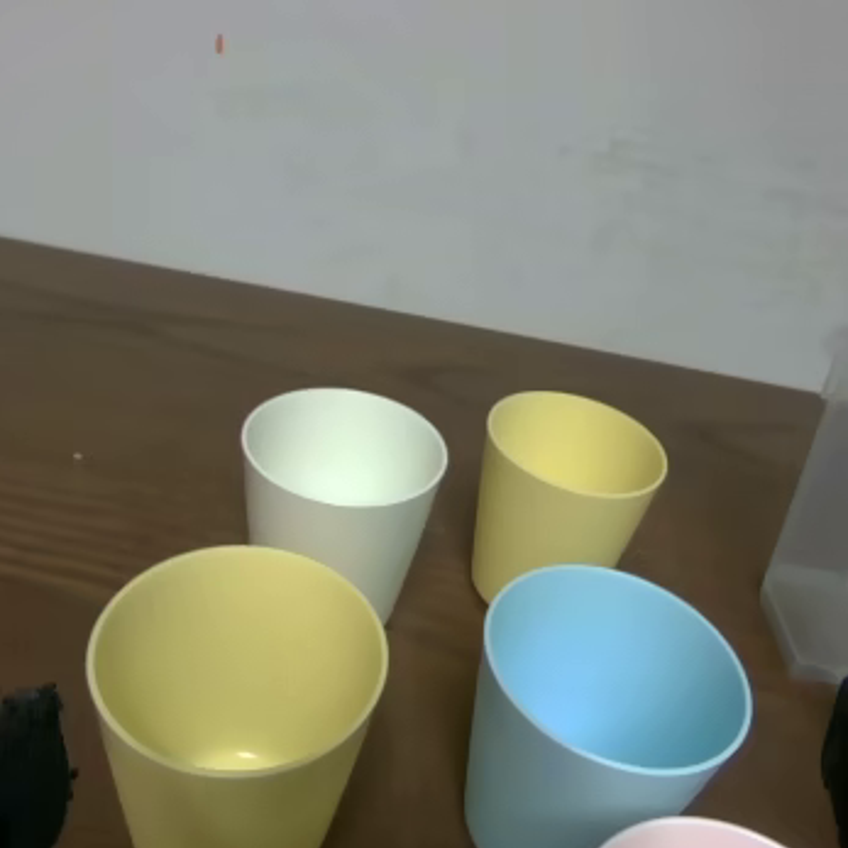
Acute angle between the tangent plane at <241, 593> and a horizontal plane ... 77°
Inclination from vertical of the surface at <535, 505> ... 8°
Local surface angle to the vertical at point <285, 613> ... 12°
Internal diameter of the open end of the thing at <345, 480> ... 73 millimetres
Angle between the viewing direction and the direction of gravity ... 59°
